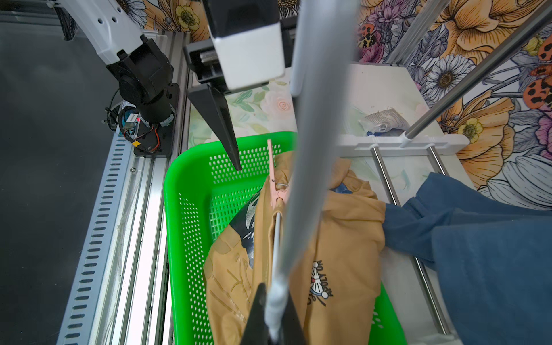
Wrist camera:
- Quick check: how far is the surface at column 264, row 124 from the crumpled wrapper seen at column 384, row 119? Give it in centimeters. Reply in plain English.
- Somewhere around 30.8 cm.
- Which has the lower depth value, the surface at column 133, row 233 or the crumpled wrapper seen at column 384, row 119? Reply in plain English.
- Looks like the surface at column 133, row 233.
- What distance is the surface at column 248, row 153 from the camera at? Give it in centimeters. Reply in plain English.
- Around 34.4 cm.
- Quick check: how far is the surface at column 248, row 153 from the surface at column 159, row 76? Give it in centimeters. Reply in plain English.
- The distance is about 19.8 cm.
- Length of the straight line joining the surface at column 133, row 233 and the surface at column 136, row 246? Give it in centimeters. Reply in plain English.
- They're about 2.3 cm apart.
